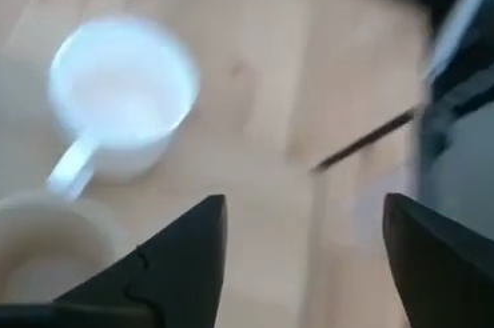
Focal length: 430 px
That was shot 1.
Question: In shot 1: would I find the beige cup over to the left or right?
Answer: left

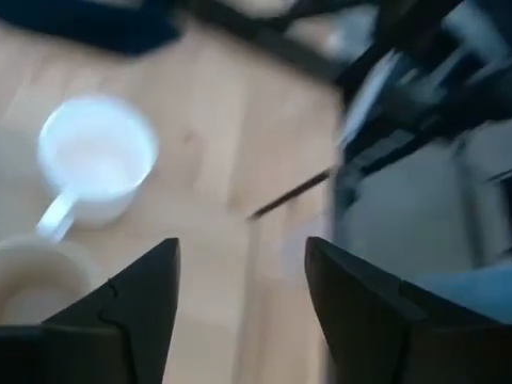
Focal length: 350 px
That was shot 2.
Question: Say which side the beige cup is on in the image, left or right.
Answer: left

